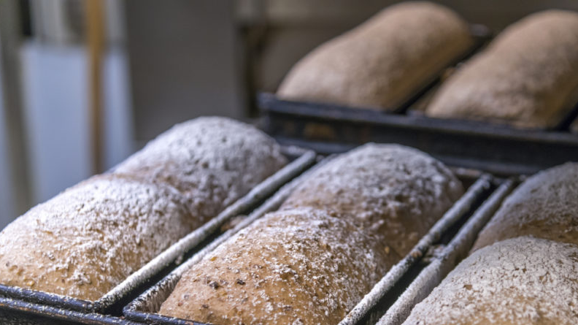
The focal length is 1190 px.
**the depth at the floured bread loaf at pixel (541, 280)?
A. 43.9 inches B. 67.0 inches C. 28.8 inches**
C

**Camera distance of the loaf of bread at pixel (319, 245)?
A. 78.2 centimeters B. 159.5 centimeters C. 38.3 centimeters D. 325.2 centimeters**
A

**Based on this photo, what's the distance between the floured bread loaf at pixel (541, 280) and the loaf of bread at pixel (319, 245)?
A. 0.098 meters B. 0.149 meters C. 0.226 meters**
B

